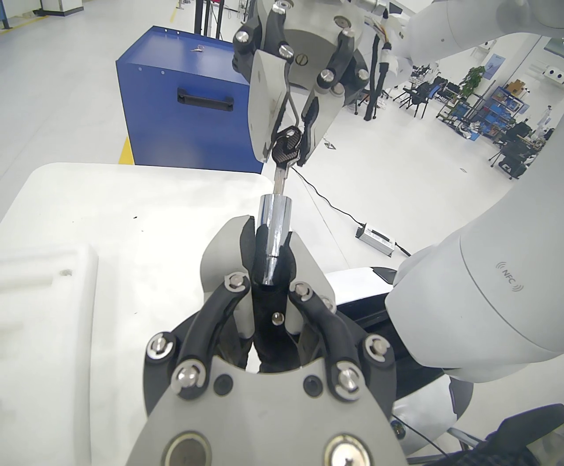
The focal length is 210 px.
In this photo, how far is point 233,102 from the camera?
1.799 ft

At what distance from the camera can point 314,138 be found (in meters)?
0.117

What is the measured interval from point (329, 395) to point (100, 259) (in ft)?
1.464

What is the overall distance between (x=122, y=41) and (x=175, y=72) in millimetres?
4194

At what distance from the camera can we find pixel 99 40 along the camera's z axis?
9.297 ft

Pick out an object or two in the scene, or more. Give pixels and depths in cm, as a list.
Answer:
- key [286, 147]: 11.7 cm
- blue cabinet [176, 110]: 53.8 cm
- pale grey floor [66, 66]: 209.1 cm
- lock [275, 220]: 11.1 cm

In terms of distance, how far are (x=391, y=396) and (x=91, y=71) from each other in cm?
347.1

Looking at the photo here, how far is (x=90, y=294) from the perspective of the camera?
31.1 cm

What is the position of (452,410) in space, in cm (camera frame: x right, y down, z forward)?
(57.9, 54.9, 60.2)

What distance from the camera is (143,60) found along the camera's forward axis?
481 mm

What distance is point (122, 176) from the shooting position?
510mm

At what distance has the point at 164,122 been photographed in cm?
55.1

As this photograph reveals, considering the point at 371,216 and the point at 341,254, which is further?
the point at 371,216

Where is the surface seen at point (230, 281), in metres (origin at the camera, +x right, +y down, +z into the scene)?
(-0.015, 0.017, 0.082)

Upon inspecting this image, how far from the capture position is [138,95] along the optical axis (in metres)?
0.493

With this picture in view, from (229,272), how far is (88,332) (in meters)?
0.331

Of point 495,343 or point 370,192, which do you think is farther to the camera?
point 370,192

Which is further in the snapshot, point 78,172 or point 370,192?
point 370,192
